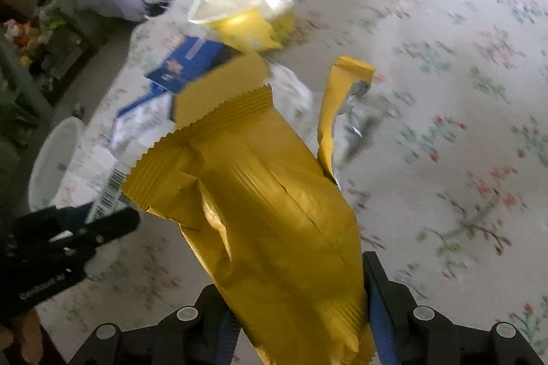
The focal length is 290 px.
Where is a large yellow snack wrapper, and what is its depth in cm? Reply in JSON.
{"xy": [268, 225], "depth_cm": 7.3}
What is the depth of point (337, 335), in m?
0.074
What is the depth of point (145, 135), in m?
0.236
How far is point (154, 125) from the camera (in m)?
0.232
